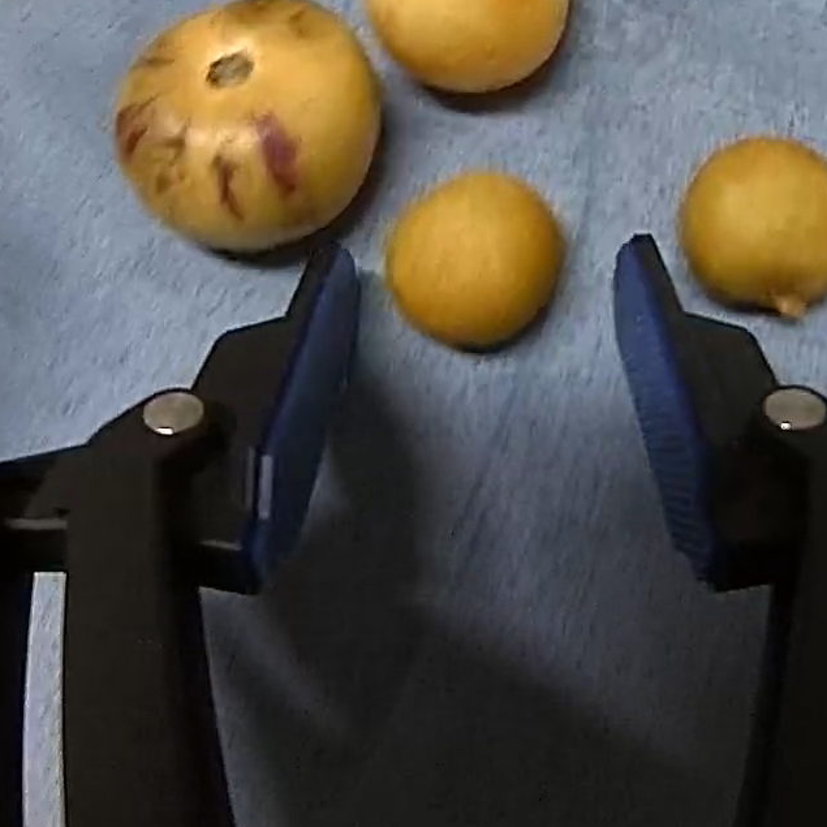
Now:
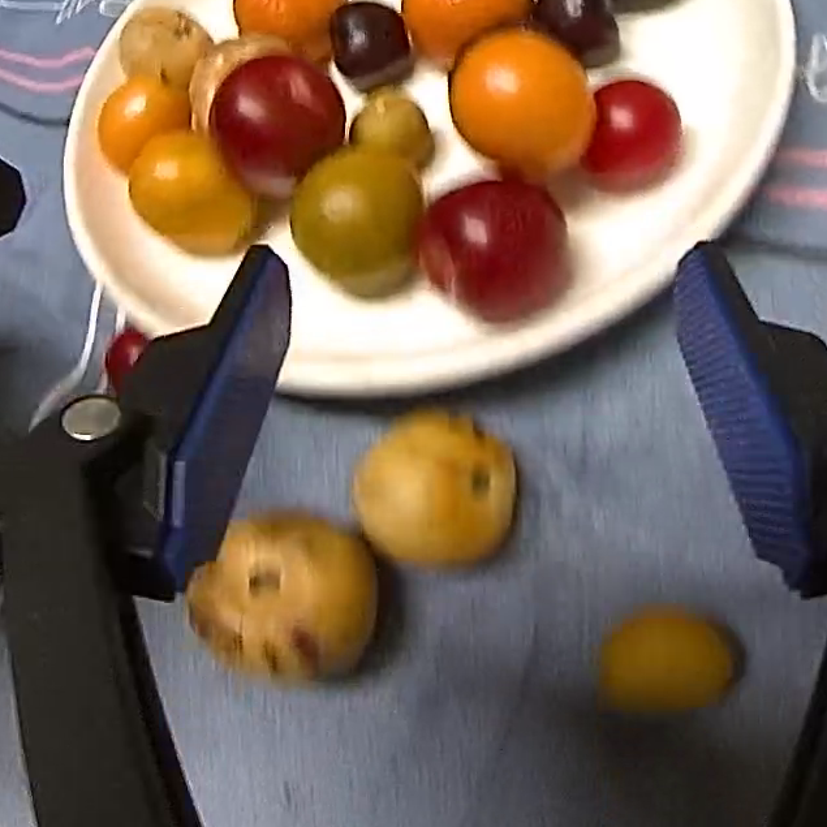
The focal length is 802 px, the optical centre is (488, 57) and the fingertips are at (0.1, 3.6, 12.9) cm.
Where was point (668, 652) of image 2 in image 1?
[769, 192]
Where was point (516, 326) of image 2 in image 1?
out of view
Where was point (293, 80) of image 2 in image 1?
out of view
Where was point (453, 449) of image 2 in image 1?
out of view
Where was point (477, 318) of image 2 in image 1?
out of view
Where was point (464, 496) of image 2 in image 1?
out of view
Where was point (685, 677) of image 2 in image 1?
[793, 233]
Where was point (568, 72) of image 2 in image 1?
out of view
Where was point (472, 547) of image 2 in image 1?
[517, 42]
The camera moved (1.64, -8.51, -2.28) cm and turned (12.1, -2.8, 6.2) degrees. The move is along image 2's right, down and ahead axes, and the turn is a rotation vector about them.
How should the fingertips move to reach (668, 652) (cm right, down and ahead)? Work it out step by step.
Same point in image 1: (769, 192)
Lens distortion: too large to triangulate
Estimated depth: about 12.8 cm
Right of the camera: about 3.7 cm
Down from the camera: about 12.2 cm
Offset = (right, down, depth) - fingertips = (3.7, 12.2, 12.8) - (0.1, 3.6, 12.9) = (3.6, 8.6, -0.1) cm
Between the fingers? no
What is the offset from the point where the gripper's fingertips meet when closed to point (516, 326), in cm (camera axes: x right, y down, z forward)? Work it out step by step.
Same point in image 1: out of view, so can't triangulate
Estimated depth: about 20.2 cm
Right of the camera: about 0.7 cm
Down from the camera: about 7.0 cm
Offset = (right, down, depth) - fingertips = (0.7, 7.0, 20.2) - (0.1, 3.6, 12.9) = (0.6, 3.4, 7.3) cm
Between the fingers? no
